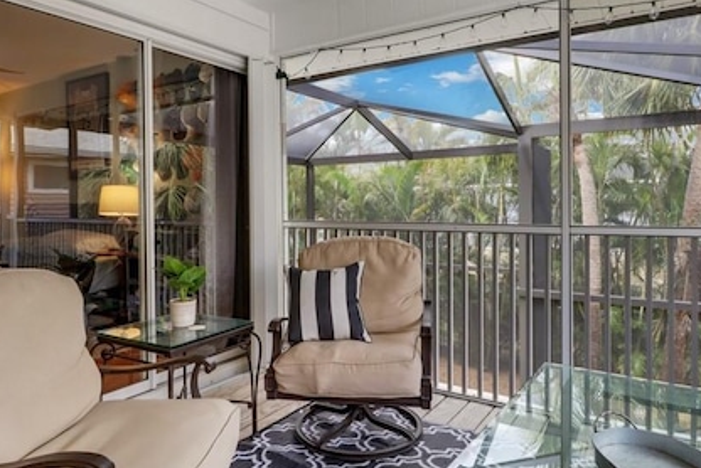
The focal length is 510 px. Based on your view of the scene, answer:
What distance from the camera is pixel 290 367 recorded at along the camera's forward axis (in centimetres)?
246

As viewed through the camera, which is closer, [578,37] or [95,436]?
[95,436]

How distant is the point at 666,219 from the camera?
275 centimetres

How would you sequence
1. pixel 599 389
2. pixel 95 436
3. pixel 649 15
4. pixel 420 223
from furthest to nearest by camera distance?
pixel 420 223, pixel 649 15, pixel 599 389, pixel 95 436

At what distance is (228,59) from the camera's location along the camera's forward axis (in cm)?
358

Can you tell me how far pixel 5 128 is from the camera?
96.9 inches

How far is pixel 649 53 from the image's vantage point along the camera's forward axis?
9.17 ft

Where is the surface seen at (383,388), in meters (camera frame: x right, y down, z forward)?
(0.15, 0.71, 2.37)

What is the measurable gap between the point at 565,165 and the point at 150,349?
2.31 meters

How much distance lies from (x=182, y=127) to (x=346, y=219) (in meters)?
1.36

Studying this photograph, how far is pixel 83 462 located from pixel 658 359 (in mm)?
2953

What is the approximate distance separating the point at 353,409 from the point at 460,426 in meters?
0.62

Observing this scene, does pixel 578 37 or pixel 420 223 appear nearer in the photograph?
pixel 578 37

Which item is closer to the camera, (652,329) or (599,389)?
(599,389)

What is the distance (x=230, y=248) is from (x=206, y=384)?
3.09 ft

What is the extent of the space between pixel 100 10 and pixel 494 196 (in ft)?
8.77

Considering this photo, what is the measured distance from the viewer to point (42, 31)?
2577 mm

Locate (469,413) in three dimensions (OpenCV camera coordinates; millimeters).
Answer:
(692, 1046, 3025)

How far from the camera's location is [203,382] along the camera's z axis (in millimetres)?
3409

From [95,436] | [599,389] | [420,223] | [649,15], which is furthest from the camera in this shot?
[420,223]

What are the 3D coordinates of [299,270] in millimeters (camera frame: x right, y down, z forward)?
(-297, 205, 2941)

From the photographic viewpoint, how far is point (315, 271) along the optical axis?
289 cm

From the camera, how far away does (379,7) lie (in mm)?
3245
